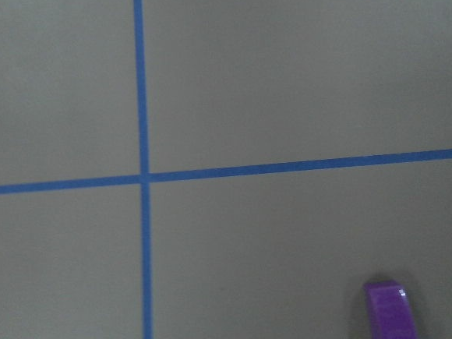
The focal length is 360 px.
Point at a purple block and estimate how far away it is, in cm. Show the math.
Pixel: (390, 313)
Endpoints: (369, 314), (409, 308)
Size in the image = √((409 − 369)² + (314 − 308)²) = 40 px
Actual size ≈ 3.5 cm
Depth = focal length × actual size / size in the image = 360 × 3.5 / 40 = 31.5 cm
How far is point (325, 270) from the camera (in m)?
0.35
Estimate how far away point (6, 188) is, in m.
0.36
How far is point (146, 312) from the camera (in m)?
0.34
